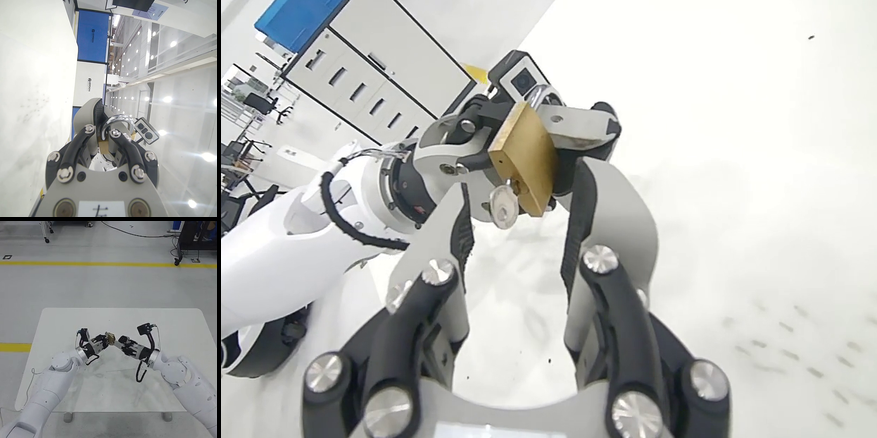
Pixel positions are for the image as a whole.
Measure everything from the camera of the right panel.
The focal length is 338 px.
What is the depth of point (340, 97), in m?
2.081
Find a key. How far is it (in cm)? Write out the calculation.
Location: (503, 204)
Edges: (498, 186), (508, 228)
Size in the image = √((508 − 498)² + (228 − 186)²) = 43 px
Physical size ≈ 1.9 cm
Distance from the camera = focal length × physical size / size in the image = 338 × 1.9 / 43 = 14.9 cm
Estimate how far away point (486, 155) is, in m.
0.179
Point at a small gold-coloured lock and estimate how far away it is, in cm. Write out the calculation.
Location: (524, 157)
Edges: (505, 119), (549, 201)
Size in the image = √((549 − 505)² + (201 − 119)²) = 93 px
Physical size ≈ 4.4 cm
Distance from the camera = focal length × physical size / size in the image = 338 × 4.4 / 93 = 16.0 cm
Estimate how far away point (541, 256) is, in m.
0.334
